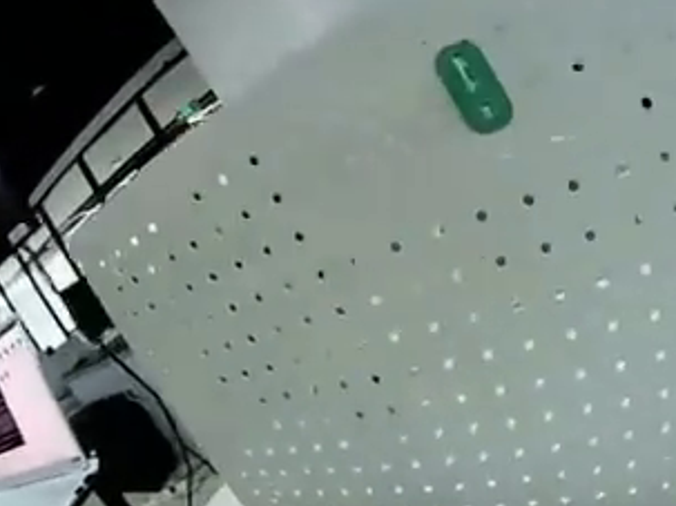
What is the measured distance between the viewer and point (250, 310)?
0.32m

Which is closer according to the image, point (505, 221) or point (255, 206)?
point (505, 221)

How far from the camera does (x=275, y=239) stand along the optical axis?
286mm

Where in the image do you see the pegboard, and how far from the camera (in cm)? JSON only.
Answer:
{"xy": [614, 286], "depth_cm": 21.6}

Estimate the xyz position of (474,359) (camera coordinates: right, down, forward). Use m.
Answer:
(0.082, 0.059, 0.265)

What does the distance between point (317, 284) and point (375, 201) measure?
0.220 ft

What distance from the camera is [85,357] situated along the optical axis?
2.73 metres

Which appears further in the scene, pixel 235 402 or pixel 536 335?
pixel 235 402

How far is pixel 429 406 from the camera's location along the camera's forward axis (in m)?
0.29

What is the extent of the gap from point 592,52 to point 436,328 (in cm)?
17.5

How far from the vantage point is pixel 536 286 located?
0.769 feet

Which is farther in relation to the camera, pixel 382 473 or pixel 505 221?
pixel 382 473

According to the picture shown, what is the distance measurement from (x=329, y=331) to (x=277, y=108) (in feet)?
0.46

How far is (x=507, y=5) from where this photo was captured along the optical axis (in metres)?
0.19

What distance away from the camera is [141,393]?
2.39 metres

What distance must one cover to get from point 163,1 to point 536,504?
318.4 cm

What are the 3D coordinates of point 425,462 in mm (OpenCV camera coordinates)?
(67, 145, 309)

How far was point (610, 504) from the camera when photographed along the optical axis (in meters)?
0.26
